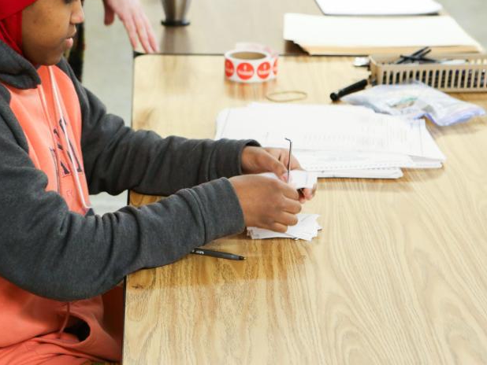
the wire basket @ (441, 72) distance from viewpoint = 2490 millimetres
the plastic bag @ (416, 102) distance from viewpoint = 2391 millimetres
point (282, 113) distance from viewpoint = 2384 millimetres
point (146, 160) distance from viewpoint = 2221 millimetres
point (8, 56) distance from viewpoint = 2005 millimetres
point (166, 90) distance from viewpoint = 2529 millimetres
